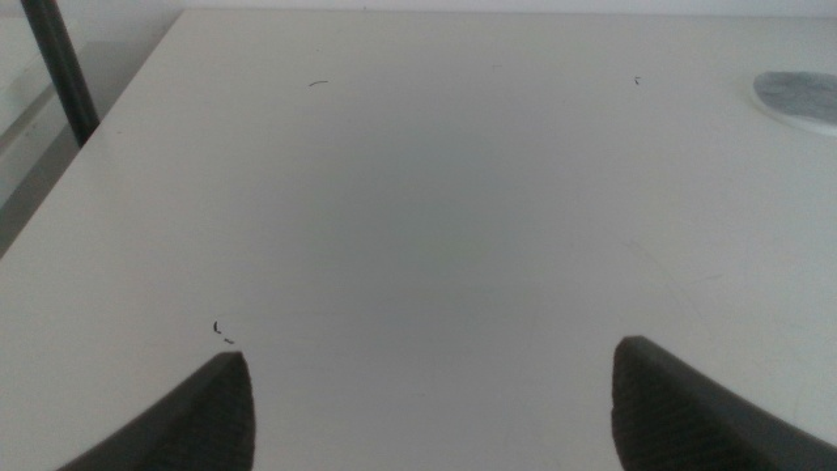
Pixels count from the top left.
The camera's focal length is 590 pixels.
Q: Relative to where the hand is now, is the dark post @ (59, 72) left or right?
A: Left
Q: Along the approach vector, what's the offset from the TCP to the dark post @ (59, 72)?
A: 293 mm
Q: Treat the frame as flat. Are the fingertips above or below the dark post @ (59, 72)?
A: Below
